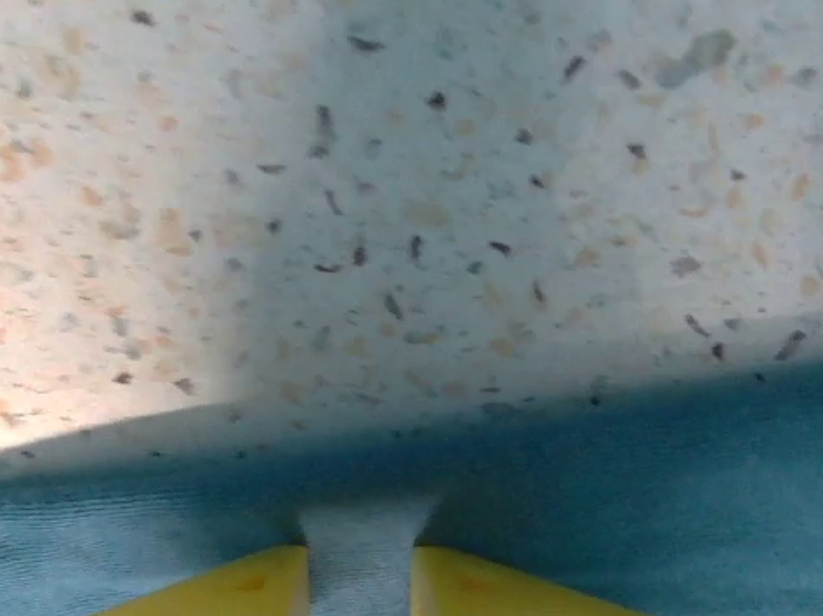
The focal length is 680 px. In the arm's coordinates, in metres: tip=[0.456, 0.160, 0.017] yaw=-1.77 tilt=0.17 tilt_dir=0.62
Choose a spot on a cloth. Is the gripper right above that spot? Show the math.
Cloth: at (731, 511)
Going straight down, the gripper lands at: (361, 571)
Error right in the image ≈ 0.047 m
Error up in the image ≈ 0.014 m
Image right, in the arm's axes = (cos(yaw), sin(yaw)) = (cos(-1.77), sin(-1.77)) = (-0.198, -0.980)
Image up, in the arm's axes = (-sin(yaw), cos(yaw)) = (0.980, -0.198)
Move = error right × image right + error up × image up = 0.047 × (-0.198, -0.980) + 0.014 × (0.980, -0.198) = (0.004, -0.049) m
New position = tip + move = (0.456, 0.160) + (0.004, -0.049) = (0.460, 0.111) m
Distance to move = √(0.004² + (-0.049)²) = 0.049 m
Lined up (within 0.02 m)? 0.049 ≥ 0.02, so no
